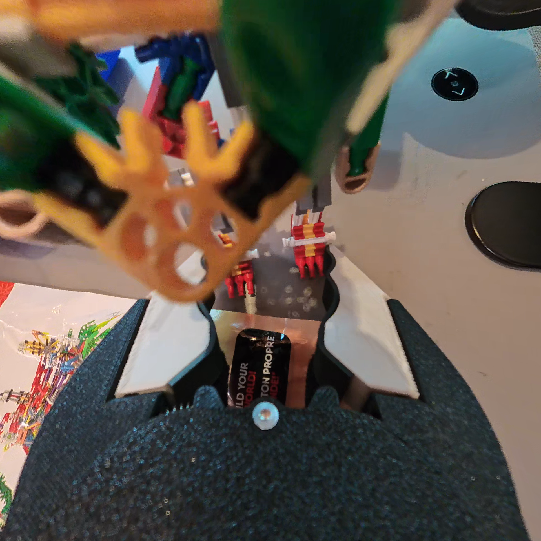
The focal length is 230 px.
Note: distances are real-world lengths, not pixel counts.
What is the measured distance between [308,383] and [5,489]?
0.181m

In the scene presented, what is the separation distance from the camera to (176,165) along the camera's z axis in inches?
7.22

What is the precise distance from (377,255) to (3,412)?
0.838 ft

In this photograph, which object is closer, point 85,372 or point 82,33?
point 82,33

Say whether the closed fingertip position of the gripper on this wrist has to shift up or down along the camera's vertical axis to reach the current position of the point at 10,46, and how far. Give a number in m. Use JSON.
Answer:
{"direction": "up", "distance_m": 0.018}

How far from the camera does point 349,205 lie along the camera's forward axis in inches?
6.42

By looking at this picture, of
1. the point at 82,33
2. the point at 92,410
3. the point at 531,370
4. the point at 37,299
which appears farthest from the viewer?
the point at 37,299

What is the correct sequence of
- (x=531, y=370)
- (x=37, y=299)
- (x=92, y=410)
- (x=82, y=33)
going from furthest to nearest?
(x=37, y=299) → (x=531, y=370) → (x=92, y=410) → (x=82, y=33)

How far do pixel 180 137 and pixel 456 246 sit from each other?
0.172 m

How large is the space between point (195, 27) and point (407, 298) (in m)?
0.157

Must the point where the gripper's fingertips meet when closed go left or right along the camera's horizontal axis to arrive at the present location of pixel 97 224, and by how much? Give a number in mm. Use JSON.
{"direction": "left", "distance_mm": 32}

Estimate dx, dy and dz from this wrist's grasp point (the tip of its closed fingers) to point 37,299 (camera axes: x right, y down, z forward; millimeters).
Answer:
(-162, 36, 6)

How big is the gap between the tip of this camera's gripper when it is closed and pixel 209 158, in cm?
10.8

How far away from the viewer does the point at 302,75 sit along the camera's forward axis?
0.032m

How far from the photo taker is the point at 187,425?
4.9 centimetres

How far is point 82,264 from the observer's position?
0.166 m

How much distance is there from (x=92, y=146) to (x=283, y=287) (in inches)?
4.85

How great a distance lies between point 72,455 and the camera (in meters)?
0.048

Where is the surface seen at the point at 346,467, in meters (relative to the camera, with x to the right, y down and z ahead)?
(0.015, 0.038, 0.043)

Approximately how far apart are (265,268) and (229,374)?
69mm

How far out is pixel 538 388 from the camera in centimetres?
12.6

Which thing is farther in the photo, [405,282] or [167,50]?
[405,282]

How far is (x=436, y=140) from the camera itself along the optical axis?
0.171 m

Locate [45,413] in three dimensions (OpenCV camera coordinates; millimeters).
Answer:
(-137, 87, 138)

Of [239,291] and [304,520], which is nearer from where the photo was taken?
[304,520]

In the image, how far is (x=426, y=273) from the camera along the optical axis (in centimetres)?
14.7

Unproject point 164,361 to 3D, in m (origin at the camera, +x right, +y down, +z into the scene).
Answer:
(-0.031, 0.027, 0.067)
